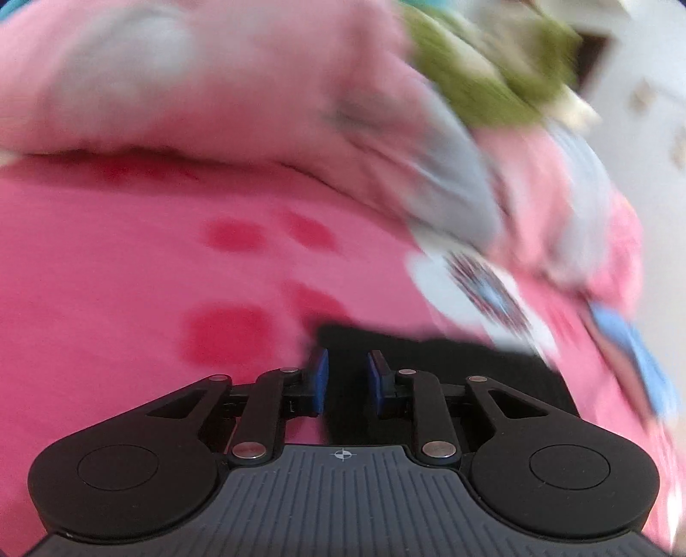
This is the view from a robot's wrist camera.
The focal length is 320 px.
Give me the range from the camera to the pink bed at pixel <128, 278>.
0.138 m

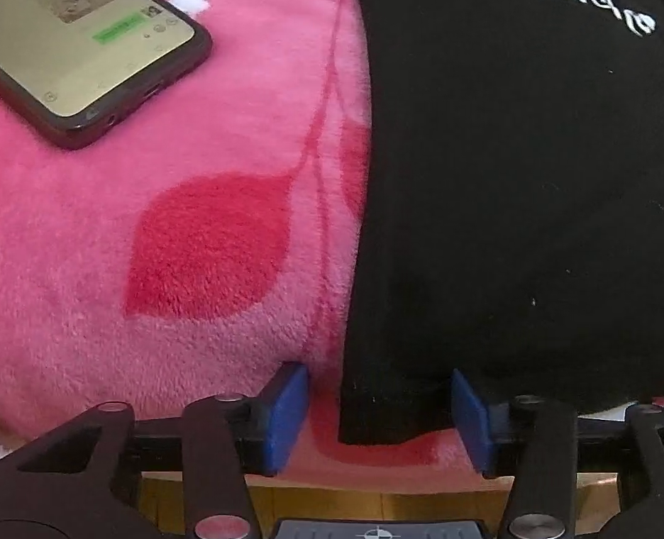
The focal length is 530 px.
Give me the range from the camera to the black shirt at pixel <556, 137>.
0.210 m

